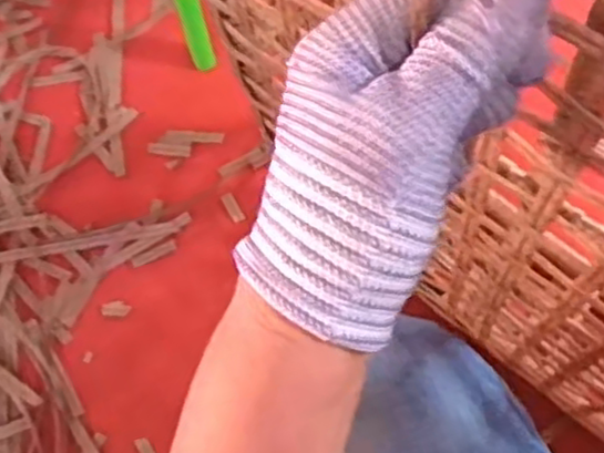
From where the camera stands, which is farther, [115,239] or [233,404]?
[115,239]

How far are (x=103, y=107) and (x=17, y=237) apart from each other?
0.583 ft

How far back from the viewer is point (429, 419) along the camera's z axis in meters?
0.294

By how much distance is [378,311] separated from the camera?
0.229 meters

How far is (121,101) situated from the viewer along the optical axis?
0.928 metres

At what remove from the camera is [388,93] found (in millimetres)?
210

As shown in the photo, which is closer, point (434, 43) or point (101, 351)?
point (434, 43)

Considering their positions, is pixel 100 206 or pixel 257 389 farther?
pixel 100 206

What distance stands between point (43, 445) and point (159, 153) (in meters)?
0.324

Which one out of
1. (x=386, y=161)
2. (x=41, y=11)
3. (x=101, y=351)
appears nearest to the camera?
(x=386, y=161)

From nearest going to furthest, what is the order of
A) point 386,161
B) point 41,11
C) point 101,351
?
point 386,161 < point 101,351 < point 41,11

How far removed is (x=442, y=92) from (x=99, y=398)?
27.77 inches

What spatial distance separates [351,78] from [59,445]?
69.1 centimetres

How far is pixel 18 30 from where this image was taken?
3.226 ft

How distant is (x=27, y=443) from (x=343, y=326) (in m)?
0.665

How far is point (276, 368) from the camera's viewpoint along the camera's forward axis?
0.745 ft

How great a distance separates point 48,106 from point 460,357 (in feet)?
2.453

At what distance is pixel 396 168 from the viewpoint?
206mm

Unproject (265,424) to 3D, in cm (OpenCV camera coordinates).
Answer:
(-1.0, 5.4, 21.7)

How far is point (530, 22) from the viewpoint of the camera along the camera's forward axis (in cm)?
20.6

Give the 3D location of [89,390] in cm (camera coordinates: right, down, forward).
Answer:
(-21.8, 16.9, 84.0)

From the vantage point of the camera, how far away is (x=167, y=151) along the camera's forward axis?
0.893 metres

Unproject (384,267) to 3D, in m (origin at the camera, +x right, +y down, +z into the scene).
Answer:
(0.023, 0.011, 0.218)
